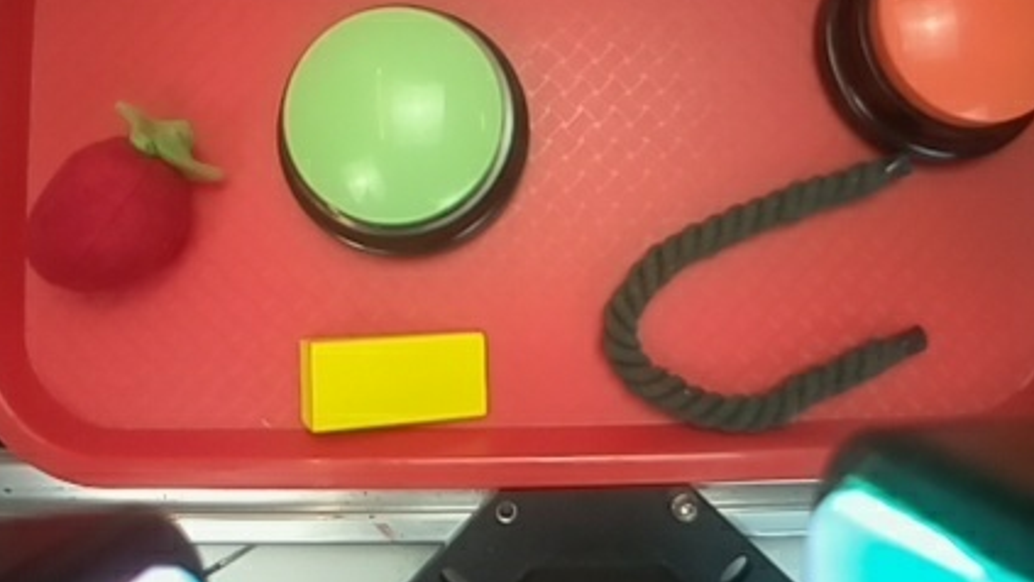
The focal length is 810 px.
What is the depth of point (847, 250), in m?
0.287
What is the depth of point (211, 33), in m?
0.289
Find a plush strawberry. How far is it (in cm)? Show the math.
Position in the image: (113, 209)
Endpoints: (52, 280), (191, 135)
Size in pixels = sqrt((191 - 52)**2 + (280 - 135)**2) = 201 px
Real size ~ 6.4 cm
Depth = focal length * real size / size in pixels = 810 * 6.4 / 201 = 25.8 cm
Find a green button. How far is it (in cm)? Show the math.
Position in the image: (399, 121)
Endpoints: (279, 130), (526, 130)
Size in pixels = 526 - 279 = 247 px
Real size ~ 8.0 cm
Depth = focal length * real size / size in pixels = 810 * 8.0 / 247 = 26.2 cm
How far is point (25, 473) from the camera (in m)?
0.279
